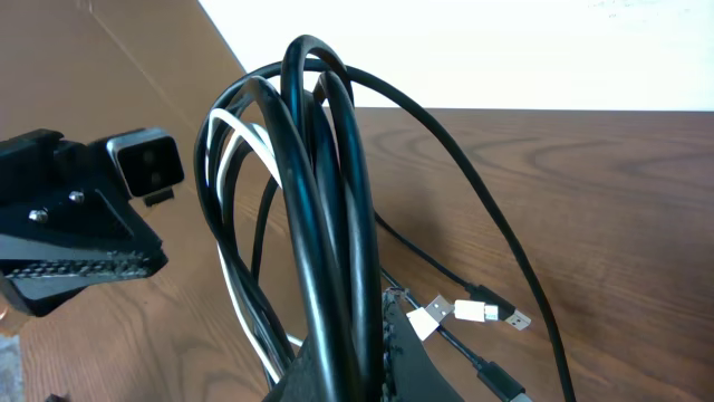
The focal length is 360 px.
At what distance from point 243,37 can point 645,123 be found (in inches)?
33.20

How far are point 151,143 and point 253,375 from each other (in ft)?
1.002

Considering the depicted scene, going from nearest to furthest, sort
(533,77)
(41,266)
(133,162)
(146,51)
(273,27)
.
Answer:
1. (41,266)
2. (133,162)
3. (533,77)
4. (273,27)
5. (146,51)

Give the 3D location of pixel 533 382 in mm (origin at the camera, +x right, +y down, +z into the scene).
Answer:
(152, 155, 303)

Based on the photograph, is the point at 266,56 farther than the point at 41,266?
Yes

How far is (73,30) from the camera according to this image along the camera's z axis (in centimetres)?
75.1

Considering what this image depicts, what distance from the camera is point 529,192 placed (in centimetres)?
44.2

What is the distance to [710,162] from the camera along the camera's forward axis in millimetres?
369

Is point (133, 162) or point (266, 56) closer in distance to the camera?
point (133, 162)

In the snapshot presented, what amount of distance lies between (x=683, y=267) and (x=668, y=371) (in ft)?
0.317

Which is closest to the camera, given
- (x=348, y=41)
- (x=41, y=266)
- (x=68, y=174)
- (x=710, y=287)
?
(x=41, y=266)

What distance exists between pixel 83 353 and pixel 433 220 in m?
0.633

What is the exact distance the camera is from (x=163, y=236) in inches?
31.22

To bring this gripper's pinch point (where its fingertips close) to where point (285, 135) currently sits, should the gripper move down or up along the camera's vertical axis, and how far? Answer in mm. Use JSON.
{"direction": "up", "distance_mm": 47}

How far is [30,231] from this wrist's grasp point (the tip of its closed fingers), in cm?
18.4

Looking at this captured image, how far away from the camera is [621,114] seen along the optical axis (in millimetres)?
463

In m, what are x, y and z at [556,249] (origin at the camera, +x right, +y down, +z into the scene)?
(0.212, 0.053, 0.376)

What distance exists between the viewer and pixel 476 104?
607 millimetres

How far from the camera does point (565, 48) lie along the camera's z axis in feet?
1.503

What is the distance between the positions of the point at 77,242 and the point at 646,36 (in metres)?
0.553

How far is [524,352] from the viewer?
1.053 ft

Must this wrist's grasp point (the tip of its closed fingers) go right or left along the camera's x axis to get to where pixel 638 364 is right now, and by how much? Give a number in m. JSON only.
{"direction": "right", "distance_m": 0.223}

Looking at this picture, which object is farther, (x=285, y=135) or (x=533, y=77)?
(x=533, y=77)

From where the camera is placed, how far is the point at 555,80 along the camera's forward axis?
0.497m

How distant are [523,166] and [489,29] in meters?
0.199

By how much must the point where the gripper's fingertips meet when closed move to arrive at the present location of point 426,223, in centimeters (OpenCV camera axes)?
(9.7, -0.2, 38.5)

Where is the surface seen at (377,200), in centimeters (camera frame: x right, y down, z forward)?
(3.7, 0.2, 55.8)
